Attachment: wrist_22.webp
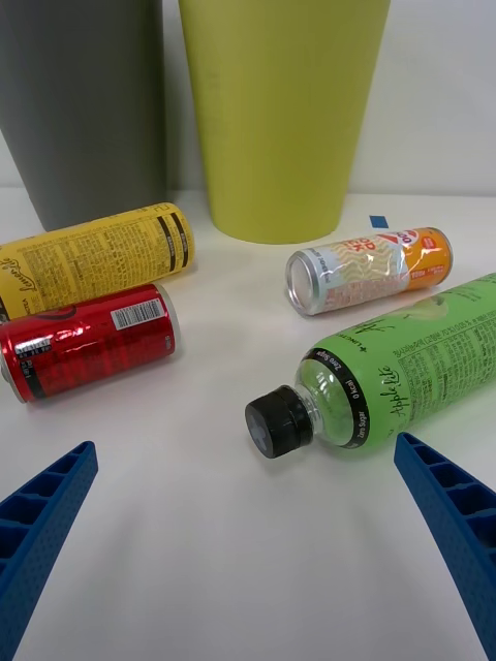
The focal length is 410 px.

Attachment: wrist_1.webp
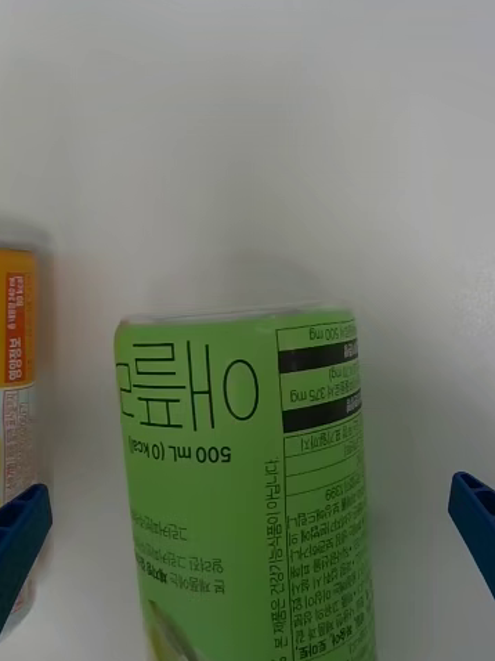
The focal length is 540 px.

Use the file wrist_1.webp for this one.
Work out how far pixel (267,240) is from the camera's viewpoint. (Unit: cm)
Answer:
17.6
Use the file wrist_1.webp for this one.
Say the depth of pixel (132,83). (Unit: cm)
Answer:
18.5
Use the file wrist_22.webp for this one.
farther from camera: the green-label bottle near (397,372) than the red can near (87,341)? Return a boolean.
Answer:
false
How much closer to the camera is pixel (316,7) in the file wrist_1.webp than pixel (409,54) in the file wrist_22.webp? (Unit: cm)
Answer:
30.4
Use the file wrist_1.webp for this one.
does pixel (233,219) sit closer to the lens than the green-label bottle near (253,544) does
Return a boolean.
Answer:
false
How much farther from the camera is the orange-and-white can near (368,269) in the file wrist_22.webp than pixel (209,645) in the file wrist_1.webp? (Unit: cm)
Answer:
19.3
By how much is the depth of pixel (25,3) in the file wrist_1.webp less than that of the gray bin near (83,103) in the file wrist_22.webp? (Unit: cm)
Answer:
16.1
